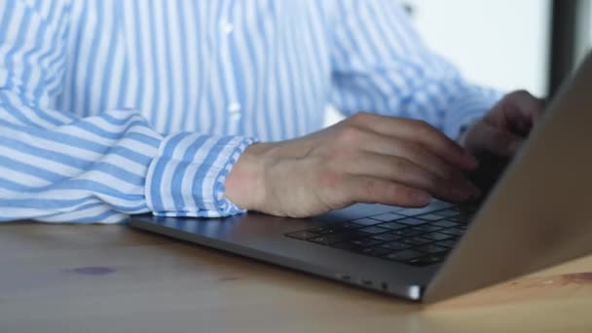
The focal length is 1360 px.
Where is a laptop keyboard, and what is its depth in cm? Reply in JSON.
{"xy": [396, 233], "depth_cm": 103.8}
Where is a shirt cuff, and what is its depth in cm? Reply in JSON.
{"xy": [193, 175], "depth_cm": 115.8}
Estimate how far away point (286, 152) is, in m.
1.174
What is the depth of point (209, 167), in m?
1.162
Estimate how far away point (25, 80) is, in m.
1.303
